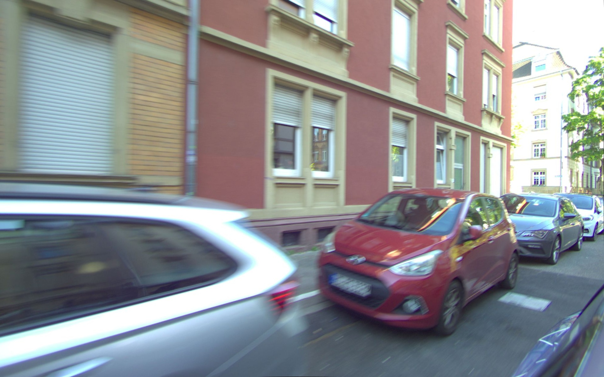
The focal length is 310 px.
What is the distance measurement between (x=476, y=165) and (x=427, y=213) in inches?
386

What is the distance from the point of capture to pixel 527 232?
6.60m

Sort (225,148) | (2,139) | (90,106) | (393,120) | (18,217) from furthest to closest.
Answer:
(393,120)
(225,148)
(90,106)
(2,139)
(18,217)

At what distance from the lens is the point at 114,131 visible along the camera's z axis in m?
4.64

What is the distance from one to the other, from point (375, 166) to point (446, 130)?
4.93 m

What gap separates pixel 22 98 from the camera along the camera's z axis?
4.05m

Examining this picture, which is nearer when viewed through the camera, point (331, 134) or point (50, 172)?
point (50, 172)

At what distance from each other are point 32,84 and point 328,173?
5.76 m

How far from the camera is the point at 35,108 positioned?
4171 millimetres

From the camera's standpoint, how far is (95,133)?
4.63 metres

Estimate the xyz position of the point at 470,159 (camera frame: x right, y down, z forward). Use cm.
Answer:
(712, -101, 1287)

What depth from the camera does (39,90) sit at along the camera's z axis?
420cm

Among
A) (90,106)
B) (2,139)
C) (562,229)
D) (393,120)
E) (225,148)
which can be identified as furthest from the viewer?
(393,120)

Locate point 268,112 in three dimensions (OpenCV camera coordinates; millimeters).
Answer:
(-609, -1414, 6351)

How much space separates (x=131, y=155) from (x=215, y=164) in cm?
137

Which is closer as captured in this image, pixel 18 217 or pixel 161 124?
pixel 18 217

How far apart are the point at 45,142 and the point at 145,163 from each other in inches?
49.4

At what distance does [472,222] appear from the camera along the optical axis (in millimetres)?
4336

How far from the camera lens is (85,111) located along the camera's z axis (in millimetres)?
4519

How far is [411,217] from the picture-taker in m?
5.33

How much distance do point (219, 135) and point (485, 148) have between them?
526 inches

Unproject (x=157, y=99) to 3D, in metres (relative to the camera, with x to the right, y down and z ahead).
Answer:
(-2.25, -1.31, 4.99)

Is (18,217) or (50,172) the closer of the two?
(18,217)
